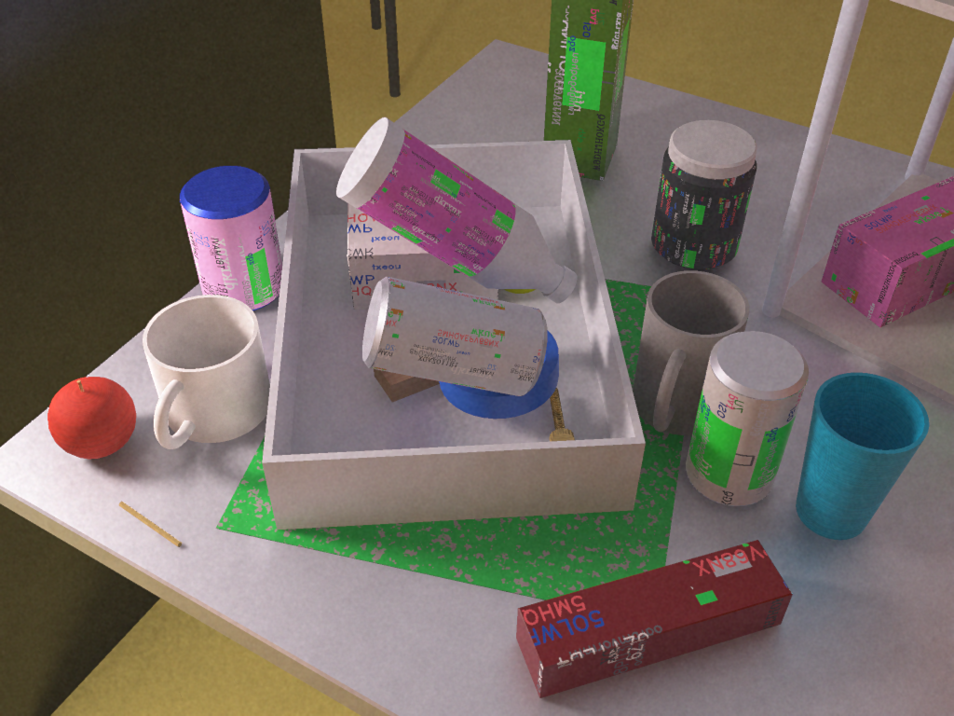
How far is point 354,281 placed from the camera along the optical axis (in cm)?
87.9

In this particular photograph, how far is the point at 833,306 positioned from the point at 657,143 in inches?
11.84

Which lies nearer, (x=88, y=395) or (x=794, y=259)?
(x=88, y=395)

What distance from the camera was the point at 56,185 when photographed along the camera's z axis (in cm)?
111.4

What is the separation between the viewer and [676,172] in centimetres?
89.6

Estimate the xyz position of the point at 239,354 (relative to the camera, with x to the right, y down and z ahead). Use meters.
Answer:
(-0.175, -0.002, 0.758)

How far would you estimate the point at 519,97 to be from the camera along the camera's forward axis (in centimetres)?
117.5

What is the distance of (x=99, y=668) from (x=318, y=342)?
0.886 m

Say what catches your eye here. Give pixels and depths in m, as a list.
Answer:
- bottle [450, 213]: 0.771 m
- cup [849, 468]: 0.674 m

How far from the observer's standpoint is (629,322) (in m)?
0.901

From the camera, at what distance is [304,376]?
0.847 m

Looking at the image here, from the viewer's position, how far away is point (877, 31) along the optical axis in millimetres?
2933

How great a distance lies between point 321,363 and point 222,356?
82 millimetres

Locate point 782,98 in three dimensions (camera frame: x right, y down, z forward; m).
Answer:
(0.794, -0.675, 2.666)

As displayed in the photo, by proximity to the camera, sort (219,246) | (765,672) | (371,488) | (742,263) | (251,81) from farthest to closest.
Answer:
(251,81) > (742,263) > (219,246) > (371,488) > (765,672)

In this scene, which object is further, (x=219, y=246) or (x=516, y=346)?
(x=219, y=246)

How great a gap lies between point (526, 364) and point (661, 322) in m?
0.106

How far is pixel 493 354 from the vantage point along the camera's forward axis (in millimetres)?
715
